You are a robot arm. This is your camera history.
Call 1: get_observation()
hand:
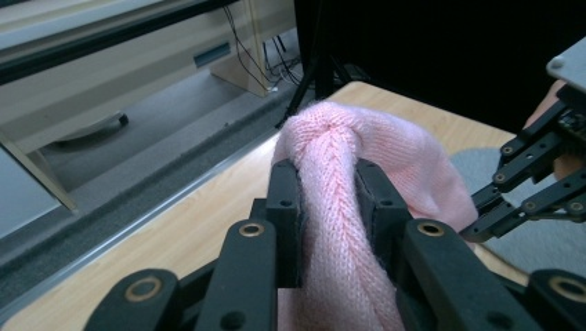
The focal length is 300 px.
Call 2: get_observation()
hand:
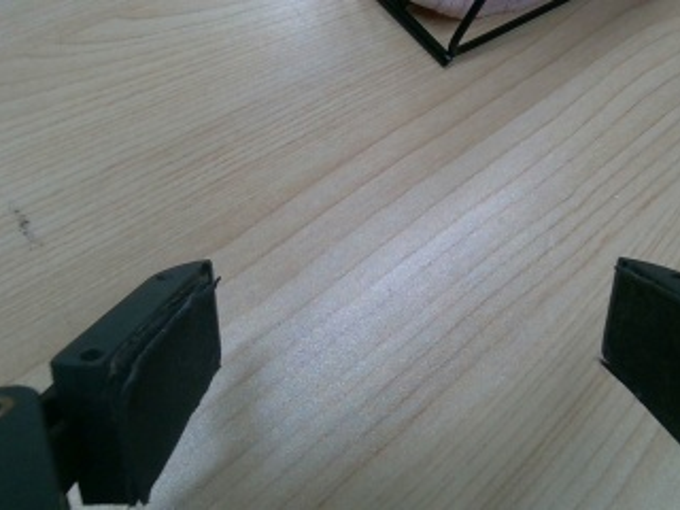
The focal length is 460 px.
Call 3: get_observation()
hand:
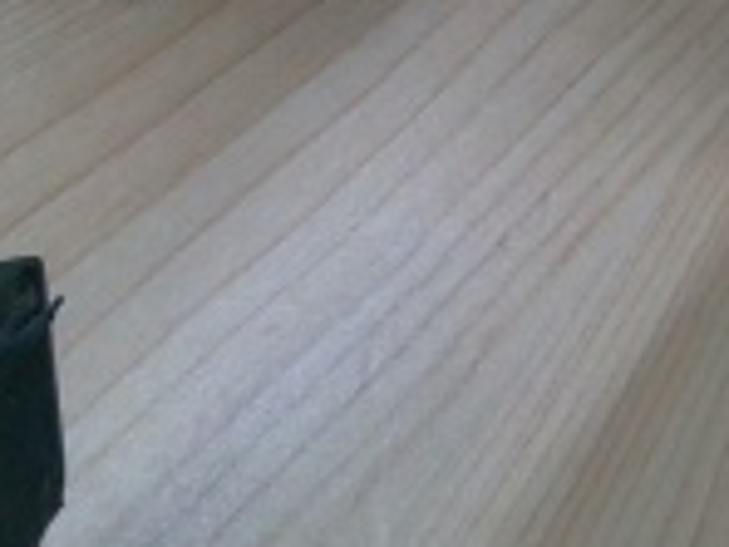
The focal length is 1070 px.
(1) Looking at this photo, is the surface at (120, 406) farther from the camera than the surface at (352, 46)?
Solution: no
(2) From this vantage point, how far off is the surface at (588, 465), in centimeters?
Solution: 16.1cm
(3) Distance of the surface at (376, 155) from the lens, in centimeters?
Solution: 18.2cm
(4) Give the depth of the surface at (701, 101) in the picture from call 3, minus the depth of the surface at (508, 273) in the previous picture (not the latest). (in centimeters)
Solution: 6.4cm
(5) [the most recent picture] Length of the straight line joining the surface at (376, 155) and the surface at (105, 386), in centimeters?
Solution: 6.1cm
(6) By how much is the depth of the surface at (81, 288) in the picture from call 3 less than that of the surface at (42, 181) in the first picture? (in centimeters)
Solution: 101.4cm
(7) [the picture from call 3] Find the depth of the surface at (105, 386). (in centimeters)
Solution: 15.2cm
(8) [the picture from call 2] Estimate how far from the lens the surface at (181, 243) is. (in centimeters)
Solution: 14.1cm
